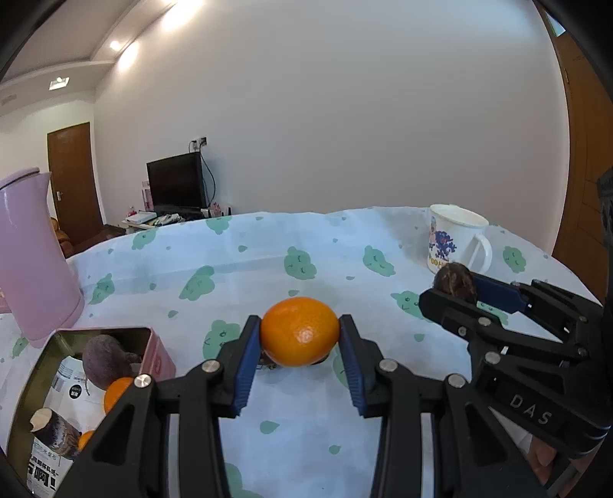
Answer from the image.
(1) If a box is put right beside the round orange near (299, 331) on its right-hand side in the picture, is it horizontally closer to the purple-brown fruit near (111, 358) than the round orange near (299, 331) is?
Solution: no
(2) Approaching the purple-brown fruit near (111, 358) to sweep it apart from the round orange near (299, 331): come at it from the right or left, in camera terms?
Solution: right
